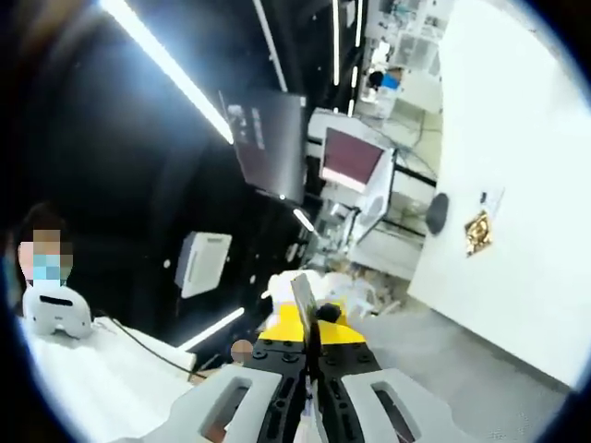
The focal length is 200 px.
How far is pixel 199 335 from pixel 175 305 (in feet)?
3.37

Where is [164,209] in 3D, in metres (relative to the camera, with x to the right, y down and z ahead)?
(-1.603, -0.249, 1.749)

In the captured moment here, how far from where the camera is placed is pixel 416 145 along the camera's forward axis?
9.575 feet

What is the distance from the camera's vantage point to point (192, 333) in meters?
2.81

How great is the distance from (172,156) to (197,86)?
805 millimetres

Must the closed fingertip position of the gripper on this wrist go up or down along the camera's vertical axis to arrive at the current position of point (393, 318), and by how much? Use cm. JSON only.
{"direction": "down", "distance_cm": 10.5}

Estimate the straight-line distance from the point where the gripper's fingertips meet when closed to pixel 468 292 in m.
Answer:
0.24

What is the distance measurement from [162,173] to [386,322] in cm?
221.1

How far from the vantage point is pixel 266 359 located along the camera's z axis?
6.7cm

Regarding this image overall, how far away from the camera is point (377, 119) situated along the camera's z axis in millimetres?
3039

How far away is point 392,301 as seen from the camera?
6.509 feet

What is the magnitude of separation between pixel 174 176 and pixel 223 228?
49.98 inches

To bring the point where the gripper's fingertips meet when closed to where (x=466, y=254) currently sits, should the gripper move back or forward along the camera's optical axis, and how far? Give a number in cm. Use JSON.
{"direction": "forward", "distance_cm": 11.8}

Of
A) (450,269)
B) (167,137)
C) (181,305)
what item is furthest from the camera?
(181,305)

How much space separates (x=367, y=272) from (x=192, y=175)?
2.34m

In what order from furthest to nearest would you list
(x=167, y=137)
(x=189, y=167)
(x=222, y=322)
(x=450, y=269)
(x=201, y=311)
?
(x=222, y=322) → (x=201, y=311) → (x=189, y=167) → (x=167, y=137) → (x=450, y=269)

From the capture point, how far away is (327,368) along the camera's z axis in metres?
0.06

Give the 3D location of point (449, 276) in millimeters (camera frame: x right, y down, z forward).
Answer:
(253, 81, 279)

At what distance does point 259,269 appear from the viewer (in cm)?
434.7

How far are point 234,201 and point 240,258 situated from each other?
48.84 inches

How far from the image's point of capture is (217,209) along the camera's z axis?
2590 mm

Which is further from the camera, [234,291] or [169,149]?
[234,291]

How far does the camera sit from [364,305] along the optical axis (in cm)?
173.3

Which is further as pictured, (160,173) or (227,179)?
(227,179)

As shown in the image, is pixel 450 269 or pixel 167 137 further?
pixel 167 137

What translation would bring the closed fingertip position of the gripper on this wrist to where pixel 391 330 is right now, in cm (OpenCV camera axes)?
(12.6, 11.0, 14.6)

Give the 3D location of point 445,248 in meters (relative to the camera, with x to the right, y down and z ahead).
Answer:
(0.277, 0.035, 0.325)
